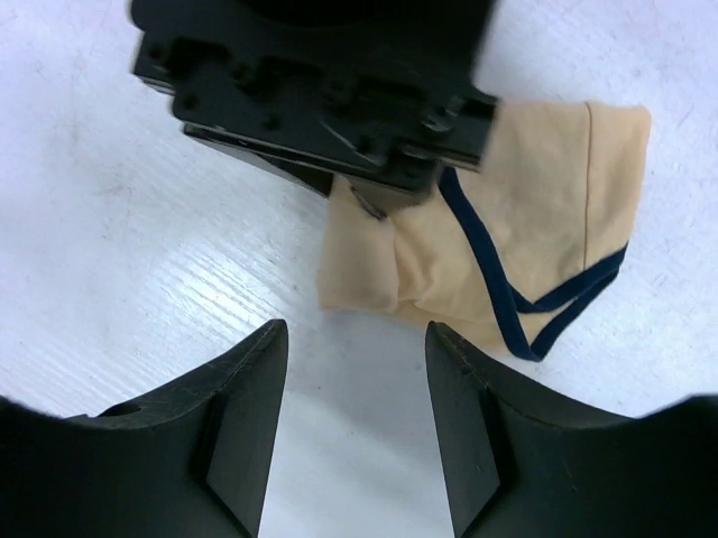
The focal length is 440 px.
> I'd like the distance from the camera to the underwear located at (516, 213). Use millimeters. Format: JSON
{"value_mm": 191}
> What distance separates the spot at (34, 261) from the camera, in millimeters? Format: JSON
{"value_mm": 194}
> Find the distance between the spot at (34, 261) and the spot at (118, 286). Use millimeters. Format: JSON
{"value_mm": 39}
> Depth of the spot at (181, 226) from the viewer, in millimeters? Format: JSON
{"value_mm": 193}
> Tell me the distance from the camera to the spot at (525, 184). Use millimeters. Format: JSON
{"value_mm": 186}
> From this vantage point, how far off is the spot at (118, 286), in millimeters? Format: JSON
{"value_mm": 195}
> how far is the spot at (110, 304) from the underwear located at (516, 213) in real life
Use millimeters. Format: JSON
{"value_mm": 184}
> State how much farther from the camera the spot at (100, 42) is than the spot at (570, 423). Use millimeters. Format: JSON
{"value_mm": 127}
